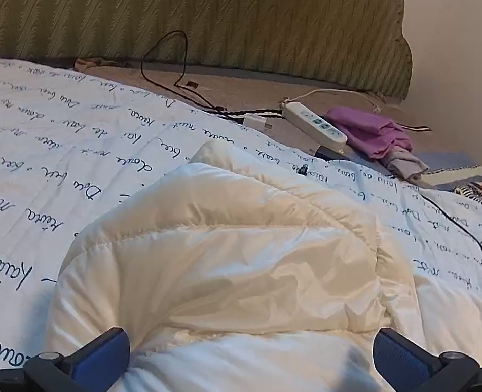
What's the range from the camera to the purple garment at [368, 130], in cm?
I'd say 94.4 cm.
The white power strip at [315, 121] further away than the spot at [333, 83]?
no
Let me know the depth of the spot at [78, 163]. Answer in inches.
About 16.0 in.
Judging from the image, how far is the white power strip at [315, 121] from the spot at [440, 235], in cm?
Best guess: 46.7 cm.
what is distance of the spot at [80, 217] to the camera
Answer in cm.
The depth is 33.5 cm.
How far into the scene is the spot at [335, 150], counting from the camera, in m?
Around 0.865 m.
